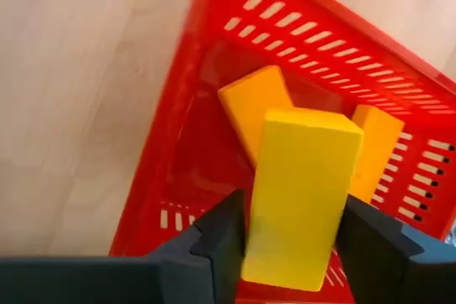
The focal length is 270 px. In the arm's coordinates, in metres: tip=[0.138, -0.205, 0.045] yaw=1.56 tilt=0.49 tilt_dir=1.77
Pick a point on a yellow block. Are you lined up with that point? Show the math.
Yellow block: pixel (300, 198)
Going straight down, the gripper lands at: (229, 165)
Offset right in the image ≈ -0.009 m (measured parallel to the ground, though from here the point appears right of the landing spot)
Offset up in the image ≈ 0.012 m (measured parallel to the ground, though from here the point appears below the landing spot)
Image right, in the arm's axes = (cos(yaw), sin(yaw)) = (cos(1.56), sin(1.56)) = (0.011, 1.000)
Image up, in the arm's axes = (-sin(yaw), cos(yaw)) = (-1.000, 0.011)
Move = offset right · image right + offset up · image up = -0.009 · (0.011, 1.000) + 0.012 · (-1.000, 0.011) = (-0.012, -0.009) m
Goal = tip + move = (0.138, -0.205) + (-0.012, -0.009) = (0.126, -0.214) m
Length of the move = √((-0.012)² + (-0.009)²) = 0.015 m
Lined up (within 0.02 m)? 0.015 < 0.02, so yes
